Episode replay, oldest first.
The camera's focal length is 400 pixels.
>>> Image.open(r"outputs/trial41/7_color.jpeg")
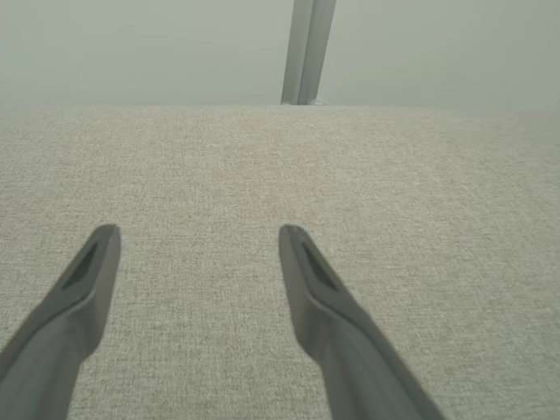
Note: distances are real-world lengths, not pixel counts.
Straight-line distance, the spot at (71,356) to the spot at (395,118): 418 millimetres.
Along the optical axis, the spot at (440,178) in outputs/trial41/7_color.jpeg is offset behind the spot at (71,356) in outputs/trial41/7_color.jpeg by 263 millimetres.
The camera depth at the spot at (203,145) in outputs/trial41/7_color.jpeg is 336 millimetres.
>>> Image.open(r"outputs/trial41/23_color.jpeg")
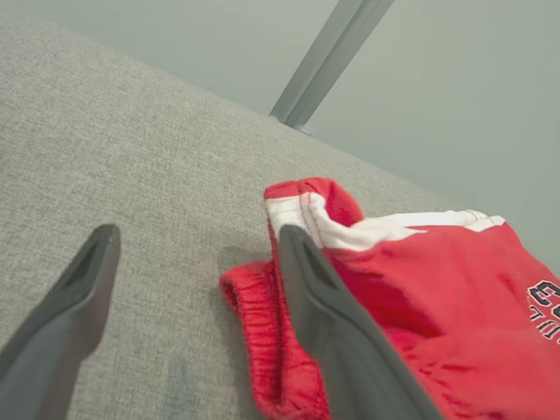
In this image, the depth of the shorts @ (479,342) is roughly 163 millimetres.
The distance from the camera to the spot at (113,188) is 176 millimetres.
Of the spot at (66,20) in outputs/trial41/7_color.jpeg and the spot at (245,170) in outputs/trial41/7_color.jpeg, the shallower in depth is the spot at (245,170) in outputs/trial41/7_color.jpeg.
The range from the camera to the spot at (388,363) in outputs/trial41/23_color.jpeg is 74 millimetres.
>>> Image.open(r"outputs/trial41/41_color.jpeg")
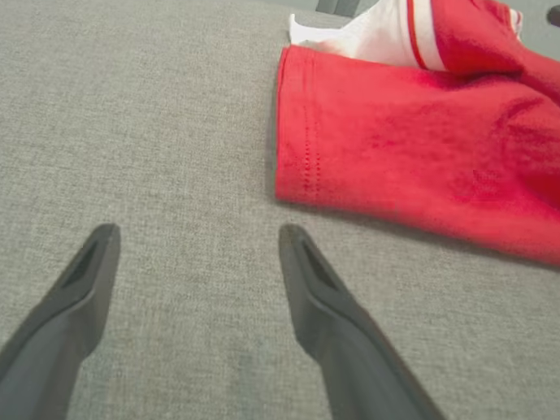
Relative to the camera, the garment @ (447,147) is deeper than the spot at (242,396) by 73 millimetres.
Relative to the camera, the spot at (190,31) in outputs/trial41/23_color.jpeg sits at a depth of 583 millimetres.
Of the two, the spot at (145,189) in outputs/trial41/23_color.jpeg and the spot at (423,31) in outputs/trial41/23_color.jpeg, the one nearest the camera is the spot at (145,189) in outputs/trial41/23_color.jpeg.
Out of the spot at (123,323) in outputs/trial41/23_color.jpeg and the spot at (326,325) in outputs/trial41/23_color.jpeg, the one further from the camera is the spot at (123,323) in outputs/trial41/23_color.jpeg.
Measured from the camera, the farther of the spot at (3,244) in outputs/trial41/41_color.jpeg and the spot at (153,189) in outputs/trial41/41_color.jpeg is the spot at (153,189) in outputs/trial41/41_color.jpeg.
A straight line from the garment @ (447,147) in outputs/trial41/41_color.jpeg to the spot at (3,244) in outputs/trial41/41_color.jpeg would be 196 millimetres long.
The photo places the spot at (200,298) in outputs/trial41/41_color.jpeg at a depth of 144 millimetres.
